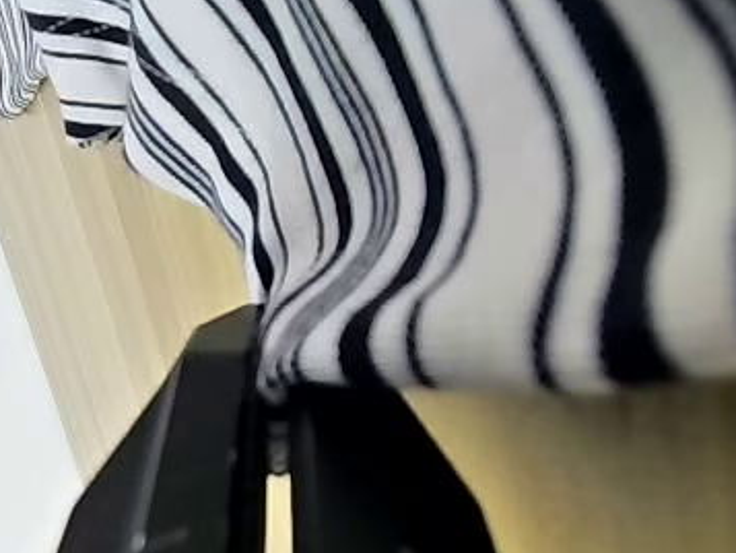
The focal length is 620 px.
If you stretched a string from the spot at pixel [701, 114] straight to the spot at pixel [106, 494], how long would it be?
A) 7.6 centimetres B) 14.8 centimetres
A)
If you stretched a string from the spot at pixel [547, 508] straight to the spot at pixel [697, 5], how long would it be?
A) 8.4 centimetres B) 38.1 centimetres C) 17.8 centimetres D) 81.4 centimetres
A)
If you stretched a string from the spot at pixel [668, 485] straight to the spot at pixel [617, 463], how long would it be?
0.7 centimetres
camera to the spot at pixel [594, 444] longer than camera to the spot at pixel [697, 5]?
A) Yes B) No
A)
